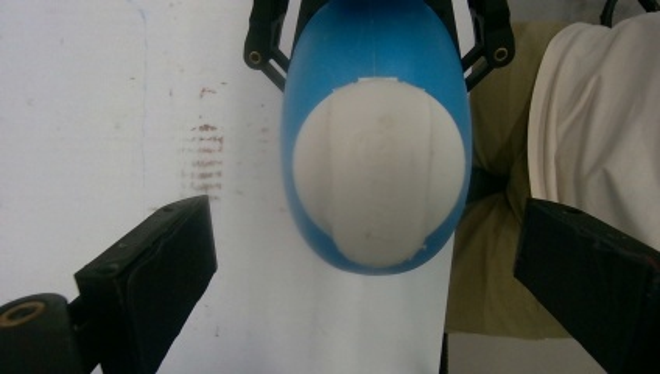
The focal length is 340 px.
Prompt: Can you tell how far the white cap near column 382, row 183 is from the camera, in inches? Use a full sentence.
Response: Seen from the camera, the white cap near column 382, row 183 lies at a depth of 2.7 in.

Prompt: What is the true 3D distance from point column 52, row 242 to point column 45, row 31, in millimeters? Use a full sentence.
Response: The direct distance between point column 52, row 242 and point column 45, row 31 works out to 201 mm.

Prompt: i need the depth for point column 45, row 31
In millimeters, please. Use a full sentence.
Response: Relative to the camera, point column 45, row 31 sits at a depth of 314 mm.

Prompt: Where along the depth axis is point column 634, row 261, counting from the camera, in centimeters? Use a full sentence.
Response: From where the picture was taken, point column 634, row 261 is about 6.1 cm away.

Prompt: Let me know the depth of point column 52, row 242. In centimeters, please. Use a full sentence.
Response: The distance from the camera to point column 52, row 242 is 33.3 cm.

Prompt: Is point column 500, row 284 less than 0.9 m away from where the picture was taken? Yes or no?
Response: Yes

